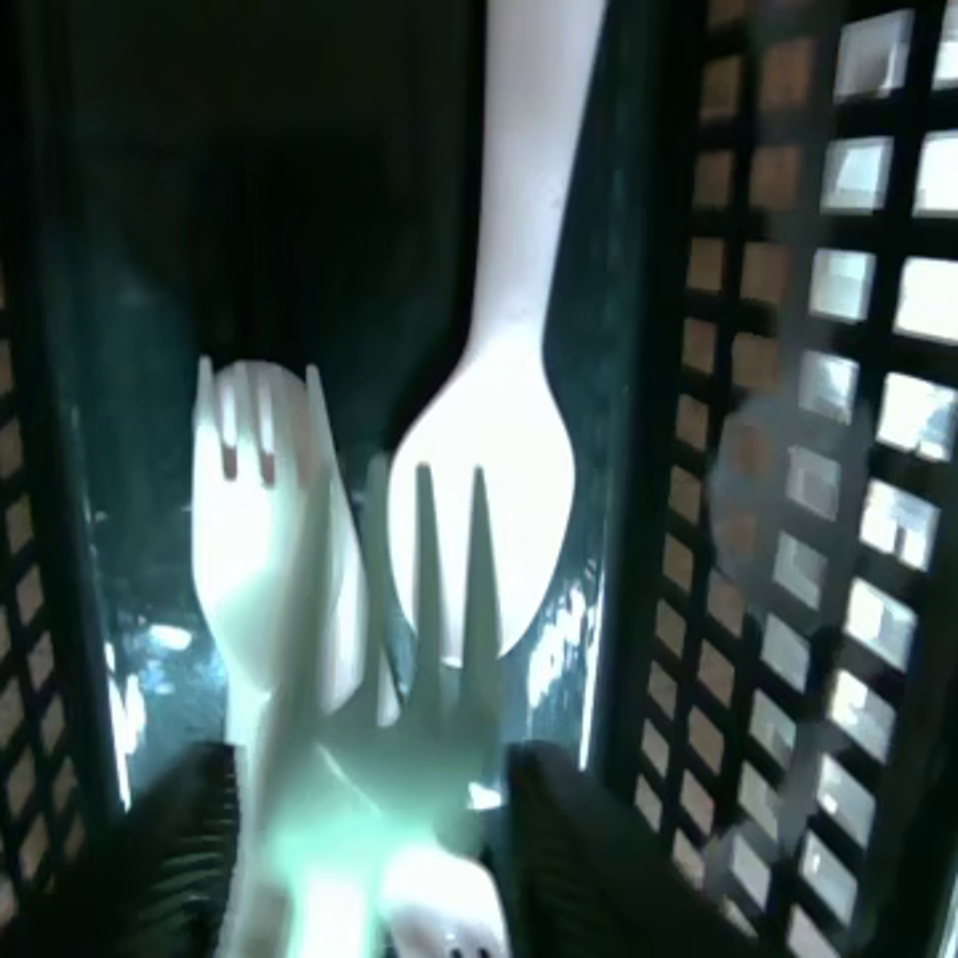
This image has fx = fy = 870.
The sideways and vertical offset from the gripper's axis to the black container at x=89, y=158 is 4.2 centimetres left and 5.8 centimetres up.
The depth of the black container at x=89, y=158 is 13.7 centimetres.
